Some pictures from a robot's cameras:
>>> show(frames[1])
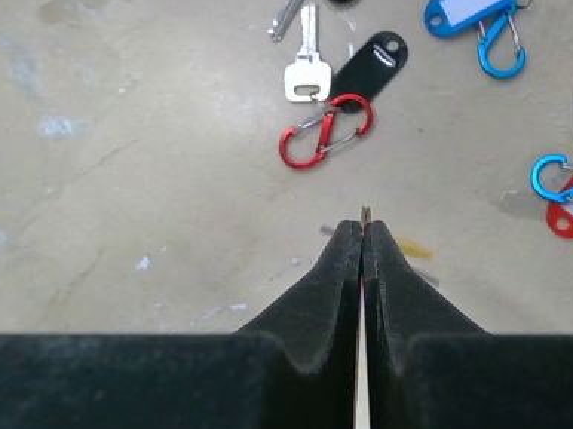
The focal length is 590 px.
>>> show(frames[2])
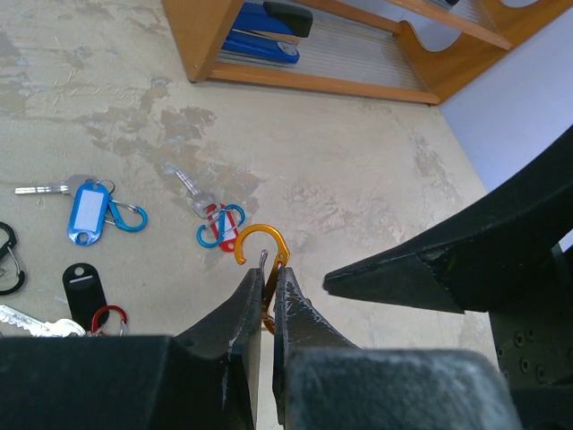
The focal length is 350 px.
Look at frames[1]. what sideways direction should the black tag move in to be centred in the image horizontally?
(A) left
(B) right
(A)
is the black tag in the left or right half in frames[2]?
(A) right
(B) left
(B)
